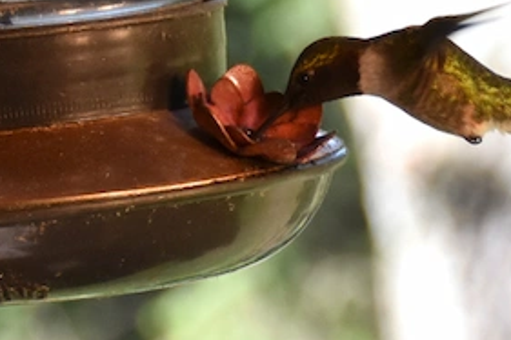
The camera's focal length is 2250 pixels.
> I'd like the real length of the red plastic flower at (253, 119), please. Reply in plain English.
From one end to the other, the red plastic flower at (253, 119) is roughly 31 mm.
